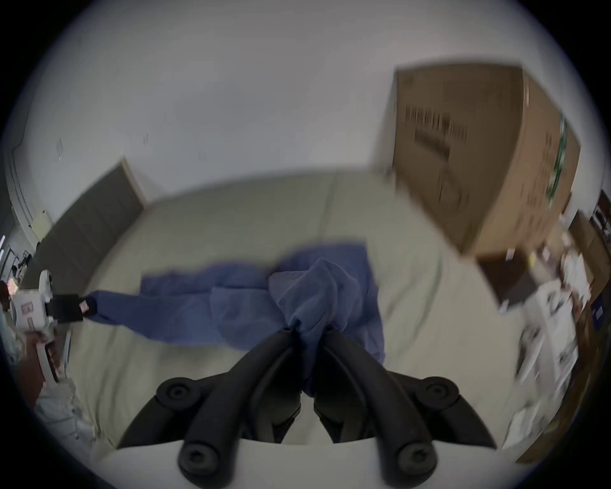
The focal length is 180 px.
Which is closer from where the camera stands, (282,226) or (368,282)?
(368,282)

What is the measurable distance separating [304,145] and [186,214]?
1.913 ft

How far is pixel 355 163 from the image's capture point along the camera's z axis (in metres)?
0.772

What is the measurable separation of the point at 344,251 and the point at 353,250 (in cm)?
2.3

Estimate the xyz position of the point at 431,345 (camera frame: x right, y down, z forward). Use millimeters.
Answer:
(210, 168, 223)

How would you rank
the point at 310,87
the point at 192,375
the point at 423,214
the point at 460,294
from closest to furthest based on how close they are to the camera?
1. the point at 192,375
2. the point at 460,294
3. the point at 423,214
4. the point at 310,87

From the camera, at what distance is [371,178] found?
0.652 meters

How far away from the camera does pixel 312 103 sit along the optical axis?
1.939 ft

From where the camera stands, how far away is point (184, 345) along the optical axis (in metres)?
0.255

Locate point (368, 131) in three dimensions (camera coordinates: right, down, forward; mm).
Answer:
(275, -496, 663)

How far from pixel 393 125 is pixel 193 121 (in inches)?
35.82

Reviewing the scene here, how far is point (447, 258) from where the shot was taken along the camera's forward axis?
0.341m

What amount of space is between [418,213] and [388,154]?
0.425 meters

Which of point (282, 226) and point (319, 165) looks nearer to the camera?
point (282, 226)

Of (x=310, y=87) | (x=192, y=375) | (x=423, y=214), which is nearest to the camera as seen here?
(x=192, y=375)

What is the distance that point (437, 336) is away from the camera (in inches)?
9.07

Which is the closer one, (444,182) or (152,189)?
(444,182)

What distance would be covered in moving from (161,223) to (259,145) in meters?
0.559

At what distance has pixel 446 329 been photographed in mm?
235

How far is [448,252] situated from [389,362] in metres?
0.308

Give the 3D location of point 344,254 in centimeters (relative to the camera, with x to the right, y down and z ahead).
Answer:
(8.2, 2.0, 37.2)

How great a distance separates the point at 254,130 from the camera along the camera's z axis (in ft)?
2.200

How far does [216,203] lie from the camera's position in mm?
646
